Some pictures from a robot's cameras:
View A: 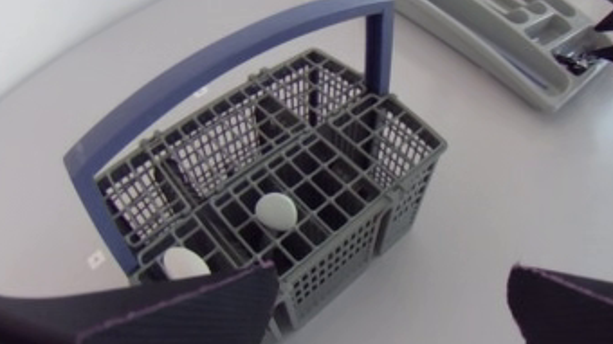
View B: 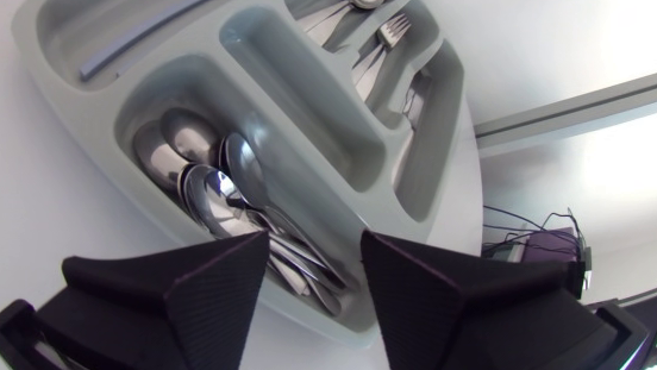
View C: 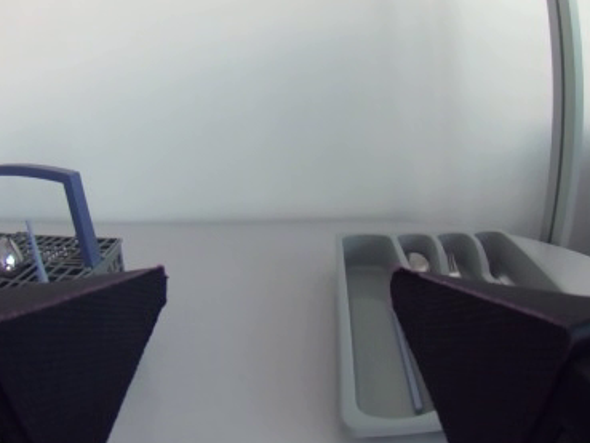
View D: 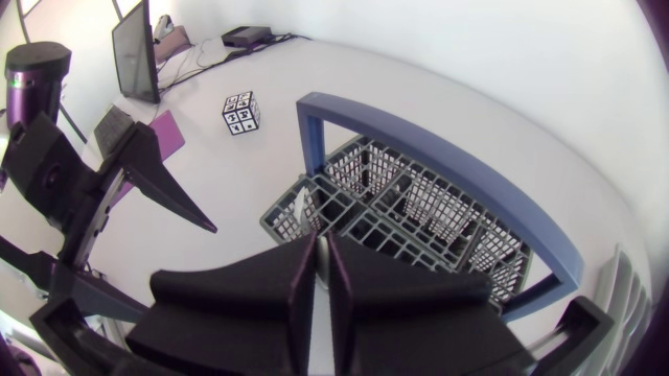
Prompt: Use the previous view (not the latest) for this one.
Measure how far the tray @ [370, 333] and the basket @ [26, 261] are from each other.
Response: 15.0 inches.

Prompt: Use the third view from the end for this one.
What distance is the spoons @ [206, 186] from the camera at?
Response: 4.4 inches.

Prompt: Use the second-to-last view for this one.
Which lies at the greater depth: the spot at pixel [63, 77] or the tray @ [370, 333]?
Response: The spot at pixel [63, 77].

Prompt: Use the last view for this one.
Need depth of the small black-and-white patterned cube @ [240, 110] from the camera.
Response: 16.9 inches.

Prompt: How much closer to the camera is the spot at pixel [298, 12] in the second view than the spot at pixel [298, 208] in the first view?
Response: 2.3 inches.

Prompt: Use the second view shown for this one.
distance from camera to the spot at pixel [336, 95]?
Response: 6.1 inches.

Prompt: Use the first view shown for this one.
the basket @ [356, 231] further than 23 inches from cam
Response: No.

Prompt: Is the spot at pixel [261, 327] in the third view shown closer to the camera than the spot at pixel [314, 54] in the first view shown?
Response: No.

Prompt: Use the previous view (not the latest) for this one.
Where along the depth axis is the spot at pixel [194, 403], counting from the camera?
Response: 11.6 inches.

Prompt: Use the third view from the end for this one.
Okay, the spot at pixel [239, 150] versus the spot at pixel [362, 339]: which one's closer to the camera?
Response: The spot at pixel [239, 150].

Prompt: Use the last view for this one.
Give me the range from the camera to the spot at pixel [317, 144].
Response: 7.3 inches.

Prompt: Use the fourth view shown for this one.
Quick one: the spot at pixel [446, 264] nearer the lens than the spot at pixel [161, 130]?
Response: Yes.

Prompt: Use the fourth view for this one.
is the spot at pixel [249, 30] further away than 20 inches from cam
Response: Yes.

